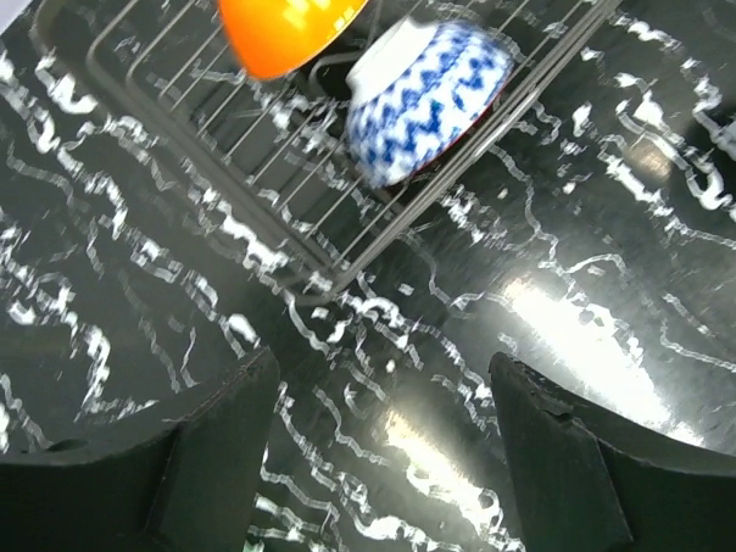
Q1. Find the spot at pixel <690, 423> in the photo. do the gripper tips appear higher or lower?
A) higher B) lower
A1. A) higher

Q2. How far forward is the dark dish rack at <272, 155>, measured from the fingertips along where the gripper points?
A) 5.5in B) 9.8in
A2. B) 9.8in

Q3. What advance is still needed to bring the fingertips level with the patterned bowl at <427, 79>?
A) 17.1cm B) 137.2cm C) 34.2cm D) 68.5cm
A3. A) 17.1cm

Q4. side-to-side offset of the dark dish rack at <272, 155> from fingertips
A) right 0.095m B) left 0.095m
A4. B) left 0.095m

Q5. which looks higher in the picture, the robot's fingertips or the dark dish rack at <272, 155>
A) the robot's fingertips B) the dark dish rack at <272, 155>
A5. B) the dark dish rack at <272, 155>

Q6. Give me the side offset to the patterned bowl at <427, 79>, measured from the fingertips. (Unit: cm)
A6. Right 2.0cm

